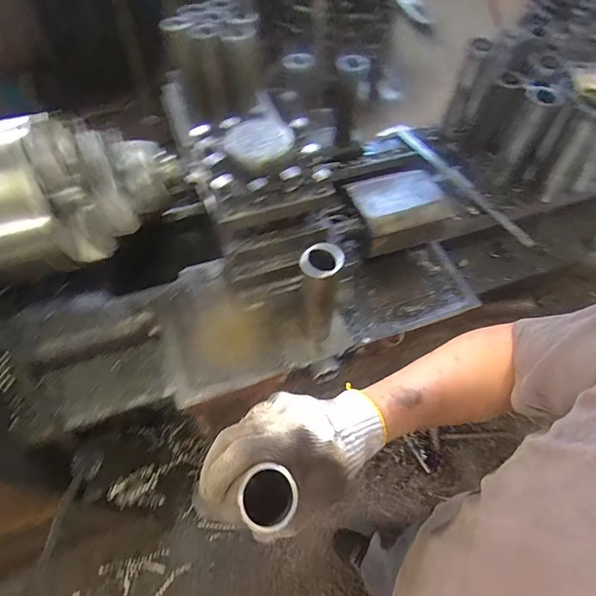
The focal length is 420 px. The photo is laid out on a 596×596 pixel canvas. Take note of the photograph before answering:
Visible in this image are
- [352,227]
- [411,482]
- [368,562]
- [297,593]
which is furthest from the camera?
[411,482]

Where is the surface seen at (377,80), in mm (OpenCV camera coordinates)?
(429, -1169, 2235)

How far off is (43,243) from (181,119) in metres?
0.445

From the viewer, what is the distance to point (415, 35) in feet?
7.763

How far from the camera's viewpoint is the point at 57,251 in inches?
21.17

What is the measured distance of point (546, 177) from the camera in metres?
0.775

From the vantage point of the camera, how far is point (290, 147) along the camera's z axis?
1.694 feet

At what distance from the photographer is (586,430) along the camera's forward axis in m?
0.252

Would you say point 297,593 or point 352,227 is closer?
point 352,227

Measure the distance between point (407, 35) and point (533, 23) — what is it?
188.3 cm

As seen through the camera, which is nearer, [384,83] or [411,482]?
[411,482]

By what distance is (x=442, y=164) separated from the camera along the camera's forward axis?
82.4cm

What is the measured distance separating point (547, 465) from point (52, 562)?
1.388 meters

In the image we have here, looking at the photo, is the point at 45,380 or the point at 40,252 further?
the point at 45,380

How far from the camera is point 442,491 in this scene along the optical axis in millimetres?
1314

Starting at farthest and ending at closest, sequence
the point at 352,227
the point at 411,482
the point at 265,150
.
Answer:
the point at 411,482
the point at 352,227
the point at 265,150

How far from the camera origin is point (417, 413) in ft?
1.238

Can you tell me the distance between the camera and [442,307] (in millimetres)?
659

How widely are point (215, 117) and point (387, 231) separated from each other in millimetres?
402

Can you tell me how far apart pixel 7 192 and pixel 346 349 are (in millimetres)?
469

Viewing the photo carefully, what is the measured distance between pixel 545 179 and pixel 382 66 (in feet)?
5.162

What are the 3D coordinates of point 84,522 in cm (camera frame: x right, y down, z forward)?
(-61.8, 65.2, 120.4)

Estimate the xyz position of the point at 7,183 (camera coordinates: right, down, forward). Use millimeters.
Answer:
(-339, -133, 485)
